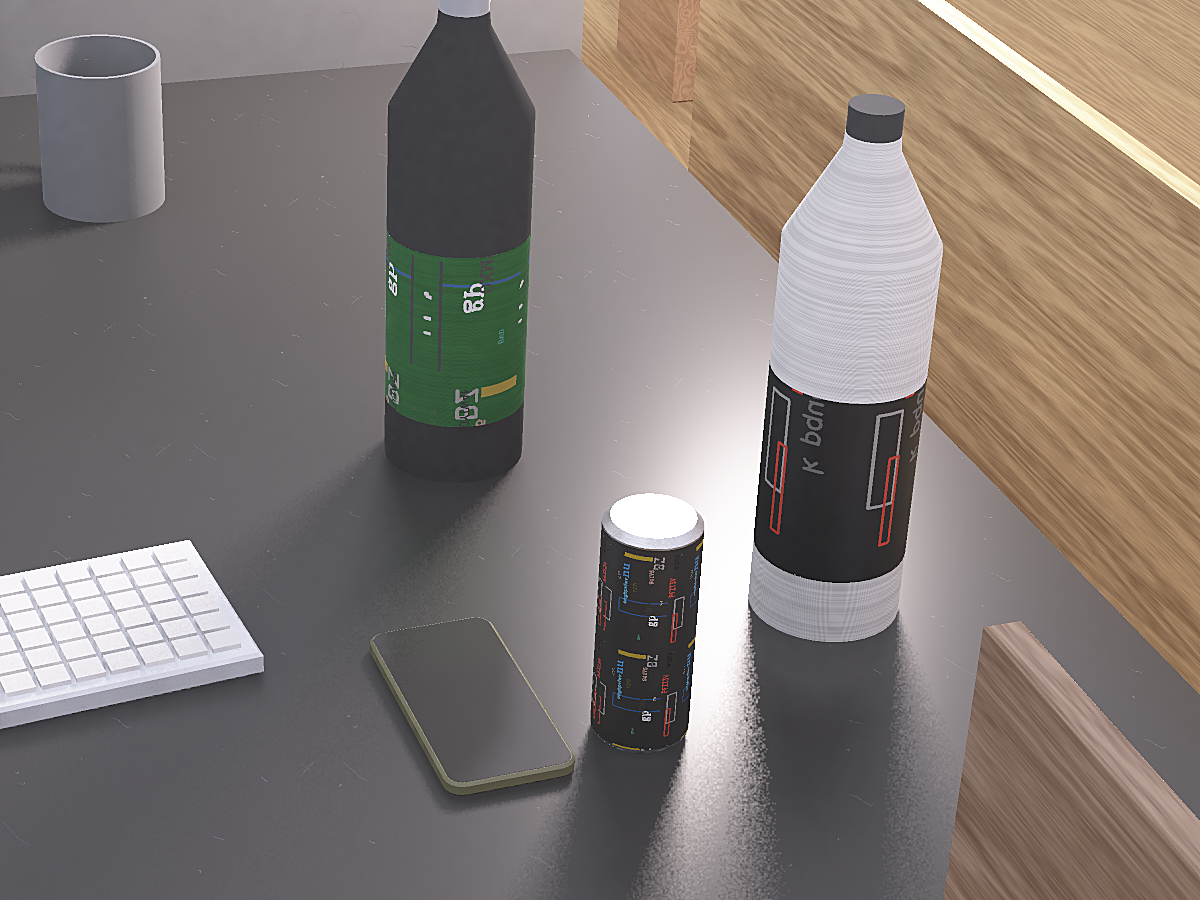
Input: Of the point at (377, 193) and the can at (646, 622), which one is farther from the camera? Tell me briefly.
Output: Probably the point at (377, 193).
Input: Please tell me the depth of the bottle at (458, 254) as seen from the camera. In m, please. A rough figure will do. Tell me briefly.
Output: Around 1.5 m.
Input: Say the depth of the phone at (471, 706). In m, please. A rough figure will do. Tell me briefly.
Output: I'd estimate 1.4 m.
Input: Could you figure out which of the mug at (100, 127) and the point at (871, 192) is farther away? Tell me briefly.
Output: My answer is the mug at (100, 127).
